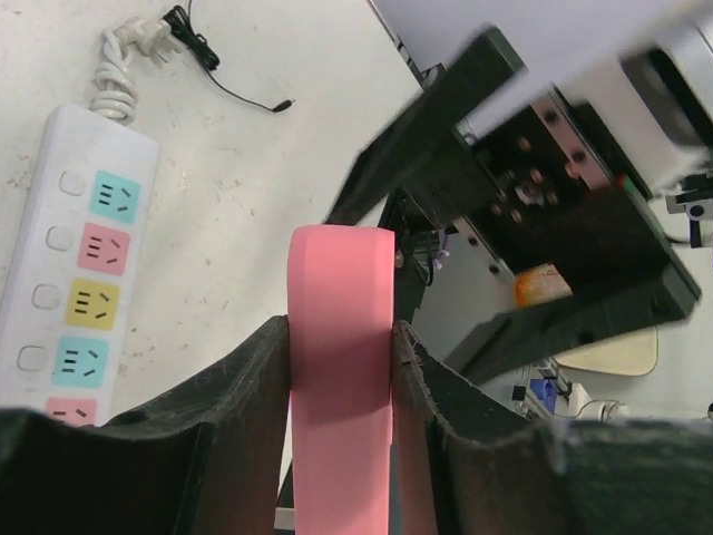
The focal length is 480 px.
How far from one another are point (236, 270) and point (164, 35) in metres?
0.23

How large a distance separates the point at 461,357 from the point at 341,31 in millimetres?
559

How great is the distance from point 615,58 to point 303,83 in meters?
0.47

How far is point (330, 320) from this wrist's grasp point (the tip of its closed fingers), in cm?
1.8

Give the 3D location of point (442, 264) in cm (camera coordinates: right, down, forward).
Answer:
(14.3, -0.4, 80.0)

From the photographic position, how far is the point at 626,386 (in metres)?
2.31

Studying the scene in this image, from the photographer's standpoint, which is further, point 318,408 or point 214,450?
point 318,408

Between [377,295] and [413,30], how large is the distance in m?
0.78

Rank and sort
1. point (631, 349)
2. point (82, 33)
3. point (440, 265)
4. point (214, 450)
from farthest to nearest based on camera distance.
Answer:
1. point (631, 349)
2. point (440, 265)
3. point (82, 33)
4. point (214, 450)

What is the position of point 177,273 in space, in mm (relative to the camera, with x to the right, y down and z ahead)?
(-163, 6, 438)

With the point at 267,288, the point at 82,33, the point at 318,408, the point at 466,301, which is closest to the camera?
the point at 318,408

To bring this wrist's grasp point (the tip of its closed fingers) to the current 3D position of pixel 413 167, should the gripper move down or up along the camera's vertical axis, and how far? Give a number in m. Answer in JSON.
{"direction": "up", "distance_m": 0.062}

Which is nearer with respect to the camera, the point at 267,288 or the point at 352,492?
the point at 352,492

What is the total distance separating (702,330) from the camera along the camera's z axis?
7.506ft

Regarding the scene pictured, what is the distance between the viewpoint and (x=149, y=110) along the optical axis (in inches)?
17.03

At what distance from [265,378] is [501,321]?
169 mm

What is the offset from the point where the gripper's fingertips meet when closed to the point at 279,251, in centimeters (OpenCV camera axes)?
(-8.1, -3.6, 38.3)

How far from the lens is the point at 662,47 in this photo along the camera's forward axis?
0.513 ft

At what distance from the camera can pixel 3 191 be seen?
0.34m

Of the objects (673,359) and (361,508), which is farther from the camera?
(673,359)

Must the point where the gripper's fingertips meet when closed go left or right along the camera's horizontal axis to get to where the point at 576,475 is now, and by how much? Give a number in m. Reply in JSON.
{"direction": "right", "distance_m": 0.019}

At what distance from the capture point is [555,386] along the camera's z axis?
112.1cm

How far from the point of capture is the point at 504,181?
23.0 centimetres

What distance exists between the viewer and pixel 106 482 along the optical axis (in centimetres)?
4.5

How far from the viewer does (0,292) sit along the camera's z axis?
1.097ft

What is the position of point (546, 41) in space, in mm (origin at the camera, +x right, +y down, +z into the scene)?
(298, -353, 753)

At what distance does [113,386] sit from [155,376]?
1.42 inches
